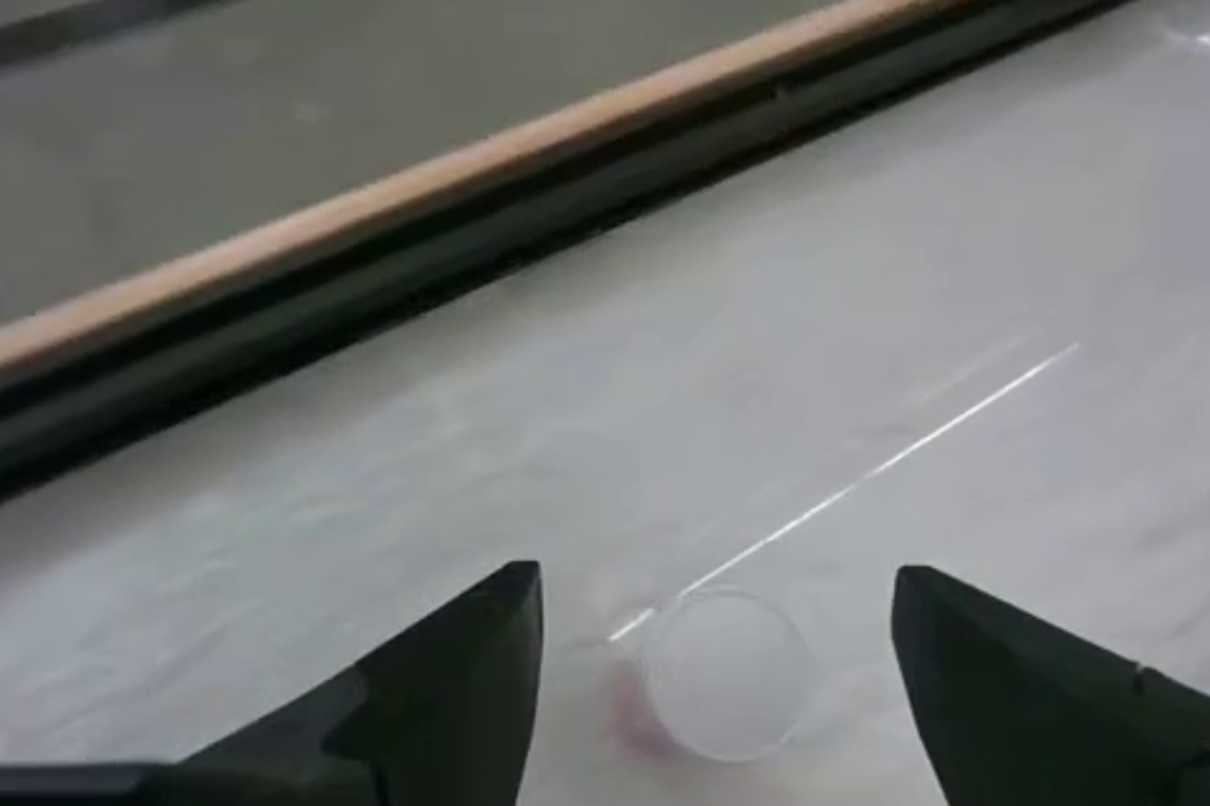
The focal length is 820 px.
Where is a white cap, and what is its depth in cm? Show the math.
Pixel: (723, 675)
Edge pixels: (664, 614), (788, 737)
Size in the image = √((788 − 664)² + (737 − 614)²) = 175 px
Physical size ≈ 3.8 cm
Depth = focal length × physical size ÷ size in the image = 820 × 3.8 ÷ 175 = 17.8 cm
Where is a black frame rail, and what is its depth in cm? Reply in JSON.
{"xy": [339, 322], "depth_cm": 20.1}
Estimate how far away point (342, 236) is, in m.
0.202
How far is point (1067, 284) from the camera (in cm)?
23.5
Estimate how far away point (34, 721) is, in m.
0.164
